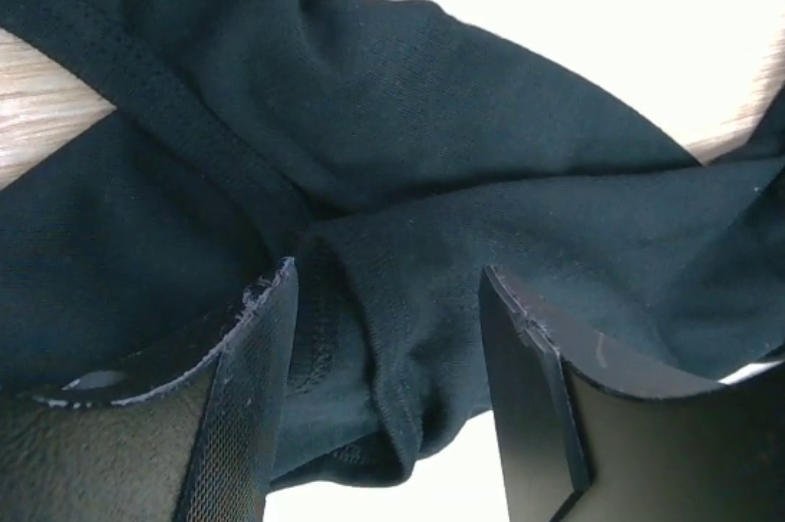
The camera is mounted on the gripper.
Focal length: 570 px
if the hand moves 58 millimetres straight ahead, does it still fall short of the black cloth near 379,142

no

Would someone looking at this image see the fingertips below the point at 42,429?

no

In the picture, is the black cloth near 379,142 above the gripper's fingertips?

yes

